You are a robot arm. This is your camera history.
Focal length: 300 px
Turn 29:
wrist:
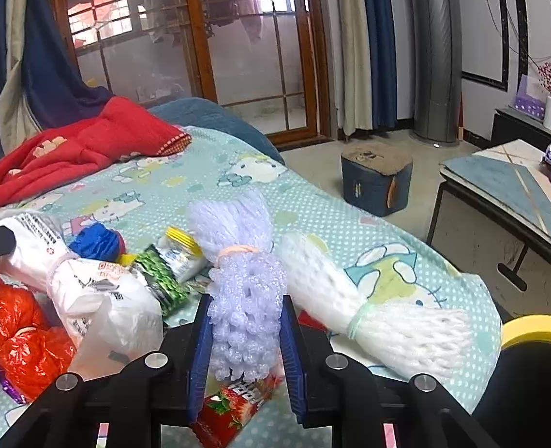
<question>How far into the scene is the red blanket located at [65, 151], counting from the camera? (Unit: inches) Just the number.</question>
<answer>17.6</answer>
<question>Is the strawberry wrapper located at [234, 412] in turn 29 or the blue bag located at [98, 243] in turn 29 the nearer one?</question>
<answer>strawberry wrapper</answer>
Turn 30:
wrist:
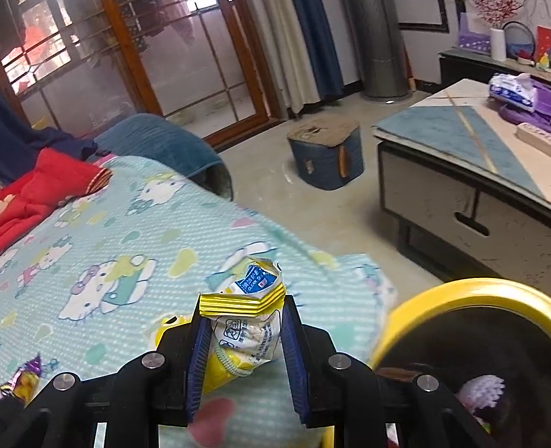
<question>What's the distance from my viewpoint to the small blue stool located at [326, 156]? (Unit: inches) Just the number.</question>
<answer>47.0</answer>
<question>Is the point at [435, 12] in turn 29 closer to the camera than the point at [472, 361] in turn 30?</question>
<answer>no</answer>
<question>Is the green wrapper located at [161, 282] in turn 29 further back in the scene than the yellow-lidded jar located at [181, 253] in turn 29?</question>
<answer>no</answer>
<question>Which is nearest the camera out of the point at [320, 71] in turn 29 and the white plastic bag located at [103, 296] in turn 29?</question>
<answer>white plastic bag located at [103, 296] in turn 29</answer>
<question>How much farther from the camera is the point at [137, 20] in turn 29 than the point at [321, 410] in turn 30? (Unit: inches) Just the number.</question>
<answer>48.7</answer>
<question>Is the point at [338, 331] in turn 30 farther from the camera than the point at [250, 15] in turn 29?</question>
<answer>no</answer>
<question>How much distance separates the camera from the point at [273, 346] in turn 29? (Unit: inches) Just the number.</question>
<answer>4.4</answer>
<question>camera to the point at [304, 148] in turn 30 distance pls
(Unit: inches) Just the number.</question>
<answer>48.8</answer>
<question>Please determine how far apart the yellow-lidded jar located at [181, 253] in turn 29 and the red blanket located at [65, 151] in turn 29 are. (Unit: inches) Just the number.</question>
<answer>16.9</answer>
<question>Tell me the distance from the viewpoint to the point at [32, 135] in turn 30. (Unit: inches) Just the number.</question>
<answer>43.9</answer>
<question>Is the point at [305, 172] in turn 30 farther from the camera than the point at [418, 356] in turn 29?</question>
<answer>yes</answer>
